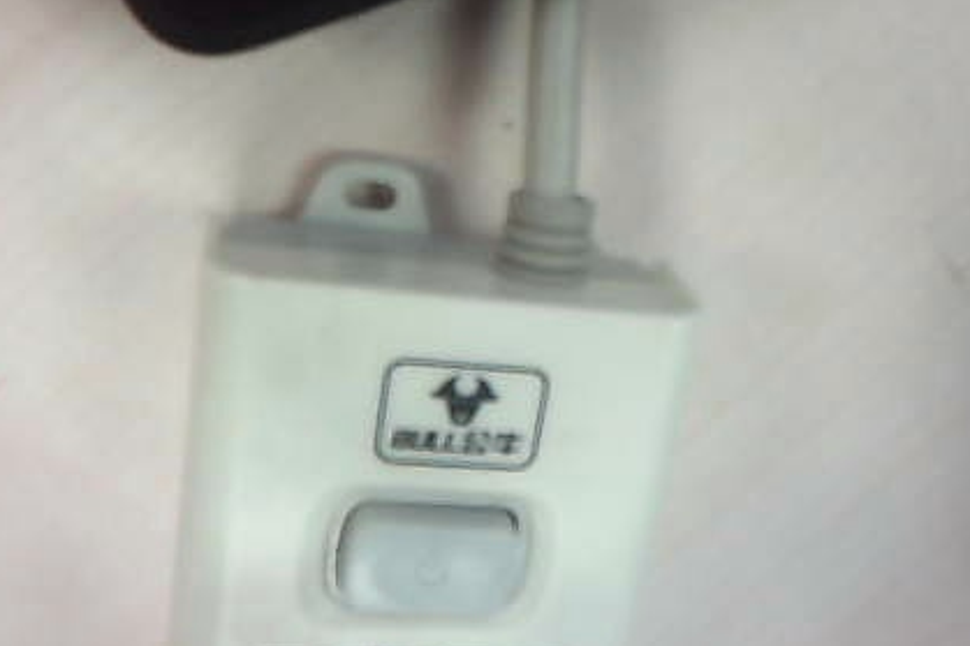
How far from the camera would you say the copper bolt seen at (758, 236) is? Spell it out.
Not in the image
So how long's the button seen at (429, 549)? Spell it out.
Twenty-three millimetres
